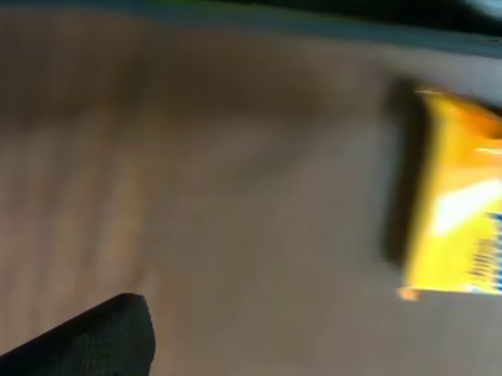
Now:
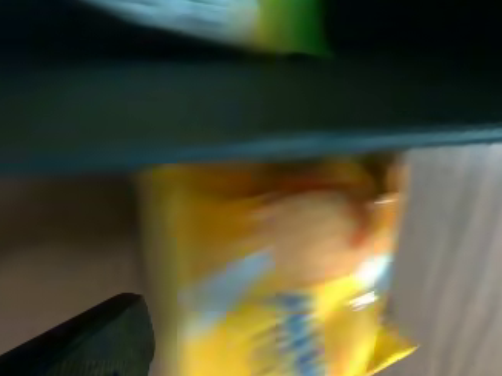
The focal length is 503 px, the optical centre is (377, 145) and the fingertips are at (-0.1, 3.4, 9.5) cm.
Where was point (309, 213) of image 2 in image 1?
out of view
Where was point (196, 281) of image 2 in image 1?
[450, 191]
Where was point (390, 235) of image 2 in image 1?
out of view
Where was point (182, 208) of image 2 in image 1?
[454, 136]
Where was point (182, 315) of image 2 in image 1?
[434, 214]
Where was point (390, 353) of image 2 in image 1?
out of view
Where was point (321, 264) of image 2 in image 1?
out of view
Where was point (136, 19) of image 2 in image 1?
[484, 9]
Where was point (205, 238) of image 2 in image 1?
[464, 160]
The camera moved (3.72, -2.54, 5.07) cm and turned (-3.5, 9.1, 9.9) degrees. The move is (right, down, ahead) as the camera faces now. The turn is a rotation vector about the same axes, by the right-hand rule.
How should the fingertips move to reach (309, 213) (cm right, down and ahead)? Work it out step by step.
Match in image 1: out of view, so can't triangulate
Depth ≈ 10.5 cm
Right of the camera = (x - centre x) · depth / focal length = (309 - 377) · 10.5 / 503 = -1.4 cm
Down from the camera = (y - centre y) · depth / focal length = (213 - 145) · 10.5 / 503 = 1.4 cm
From the fingertips = (right, down, depth) - fingertips = (-1.4, 1.4, 10.5) - (-0.1, 3.4, 9.5) = (-1.3, -2.0, 1.0) cm
If I closed now, would that point be between the fingertips? no
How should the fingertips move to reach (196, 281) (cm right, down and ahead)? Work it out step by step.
Match in image 1: (450, 191)
Lens distortion: small
Without the rotation = (450, 191) rotated by (3.5, -9.1, -9.9) degrees = (374, 154)
Parallax in x = 374 - 196 = 178 px
Pixels from centre = 374 - 377 = -3 px
Depth = (focal length · move right - pixels from centre · move ahead) / parallax = (503 · 3.72 - (-3) · 5.07) / 178 = (1871.16 - (-15.21)) / 178 = 1886.37 / 178 = 10.6 cm
Right of the camera = (x - centre x) · depth / focal length = (196 - 377) · 10.6 / 503 = -3.8 cm
Down from the camera = (y - centre y) · depth / focal length = (281 - 145) · 10.6 / 503 = 2.9 cm
From the fingertips = (right, down, depth) - fingertips = (-3.8, 2.9, 10.6) - (-0.1, 3.4, 9.5) = (-3.7, -0.5, 1.1) cm
If I closed now, would that point be between the fingertips? maybe
